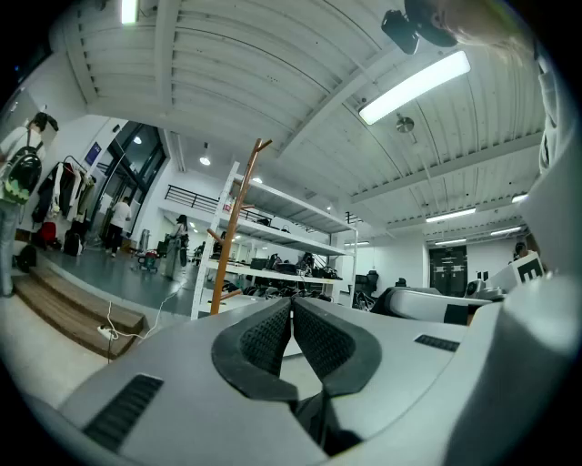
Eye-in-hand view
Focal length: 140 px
What distance separates point (329,193) from the camera?
around 2.71 metres

distance camera point (269,126)
around 1.62 metres

How far away does point (249,149) sit from the point where this was shot?
around 1.83 metres

Camera distance of point (335,253)?
around 2.02 metres

Tell me the distance from the viewpoint to point (164,223).
around 5.61 metres

I want to know how far point (282,202) is from the camera.
around 1.63 metres

